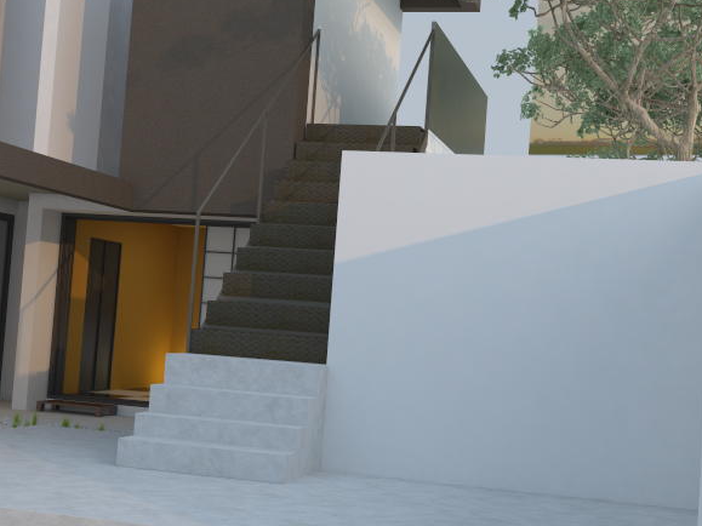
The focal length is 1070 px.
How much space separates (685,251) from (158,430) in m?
3.67

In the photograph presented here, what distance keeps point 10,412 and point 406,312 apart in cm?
500

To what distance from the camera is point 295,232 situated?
8.87 m

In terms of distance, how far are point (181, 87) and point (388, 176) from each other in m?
3.58

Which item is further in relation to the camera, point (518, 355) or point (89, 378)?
point (89, 378)

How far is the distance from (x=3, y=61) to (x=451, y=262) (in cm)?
707

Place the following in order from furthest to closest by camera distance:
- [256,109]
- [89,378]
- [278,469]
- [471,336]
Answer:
[89,378], [256,109], [471,336], [278,469]

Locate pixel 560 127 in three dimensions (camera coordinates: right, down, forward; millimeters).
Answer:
(4242, -2729, 21511)

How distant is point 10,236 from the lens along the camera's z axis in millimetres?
11952

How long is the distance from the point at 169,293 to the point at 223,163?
13.4 feet

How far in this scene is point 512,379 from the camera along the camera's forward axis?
23.3 ft

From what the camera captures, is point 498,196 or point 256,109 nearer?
point 498,196

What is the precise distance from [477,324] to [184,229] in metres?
7.48

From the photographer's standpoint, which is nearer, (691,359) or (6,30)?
(691,359)

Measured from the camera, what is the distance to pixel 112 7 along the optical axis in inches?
541

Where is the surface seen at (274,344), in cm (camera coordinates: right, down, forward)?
(-55, 60, 779)

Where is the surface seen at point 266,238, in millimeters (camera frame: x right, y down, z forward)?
(-700, -204, 8939)

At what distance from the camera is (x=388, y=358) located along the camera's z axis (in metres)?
7.36

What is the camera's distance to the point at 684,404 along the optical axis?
6.79 m

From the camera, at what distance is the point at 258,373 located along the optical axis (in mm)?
7445

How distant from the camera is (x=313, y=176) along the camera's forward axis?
964cm

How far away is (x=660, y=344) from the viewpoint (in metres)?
6.86

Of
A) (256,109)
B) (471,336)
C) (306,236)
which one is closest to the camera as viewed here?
(471,336)
